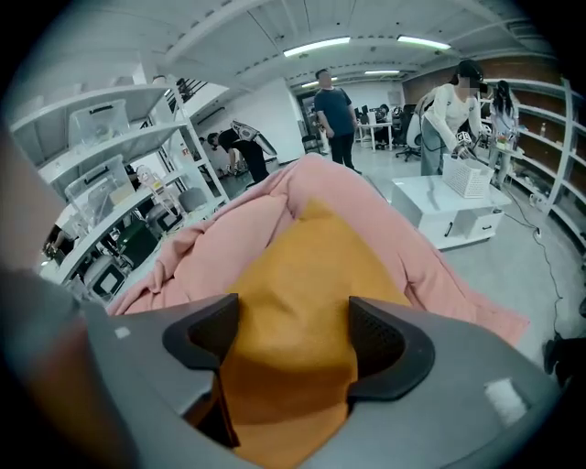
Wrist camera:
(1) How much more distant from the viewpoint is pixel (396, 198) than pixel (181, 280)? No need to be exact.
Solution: About 852 mm.
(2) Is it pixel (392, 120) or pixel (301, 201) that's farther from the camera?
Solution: That's pixel (392, 120).
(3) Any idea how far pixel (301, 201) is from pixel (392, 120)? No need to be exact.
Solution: Best guess: 4464 mm.
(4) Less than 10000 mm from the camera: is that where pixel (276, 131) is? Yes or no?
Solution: Yes.
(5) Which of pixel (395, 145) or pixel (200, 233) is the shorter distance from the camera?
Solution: Pixel (200, 233) is nearer the lens.
